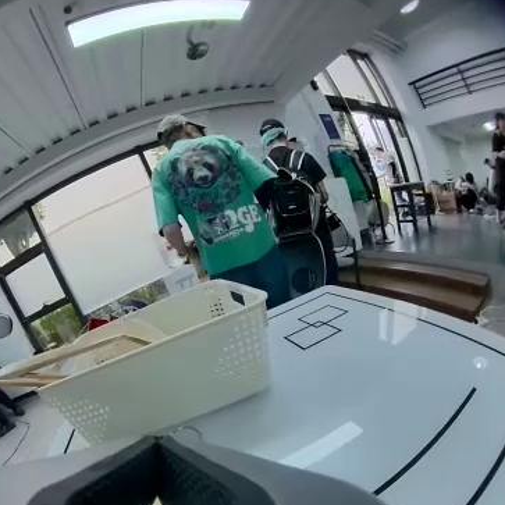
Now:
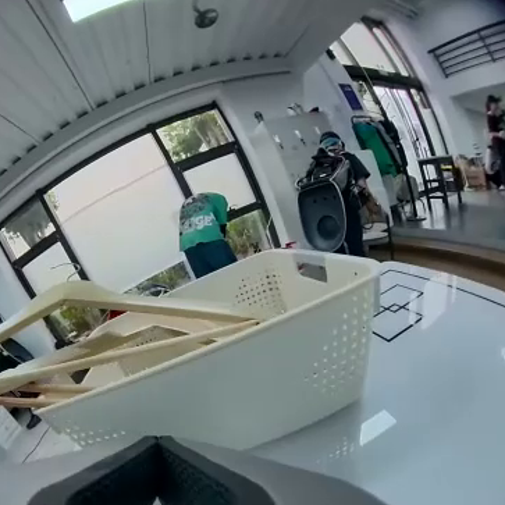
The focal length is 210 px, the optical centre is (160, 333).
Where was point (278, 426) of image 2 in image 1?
[203, 406]
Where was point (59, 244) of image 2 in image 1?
[43, 255]
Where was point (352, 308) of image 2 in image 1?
[242, 323]
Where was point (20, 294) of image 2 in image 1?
[1, 301]
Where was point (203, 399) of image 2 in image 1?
[146, 382]
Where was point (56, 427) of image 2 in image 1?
[49, 403]
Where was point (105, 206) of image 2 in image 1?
[90, 221]
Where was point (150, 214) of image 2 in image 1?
[133, 232]
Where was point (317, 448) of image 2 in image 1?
[231, 423]
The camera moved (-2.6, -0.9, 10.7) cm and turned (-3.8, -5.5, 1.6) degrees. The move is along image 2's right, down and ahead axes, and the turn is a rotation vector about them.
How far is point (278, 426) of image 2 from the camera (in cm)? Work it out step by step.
Match in image 1: (203, 406)
Lens distortion: too large to triangulate
Estimated depth: about 18.4 cm
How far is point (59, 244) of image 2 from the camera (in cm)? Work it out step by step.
Match in image 1: (43, 255)
Lens distortion: too large to triangulate
Estimated depth: about 266.7 cm
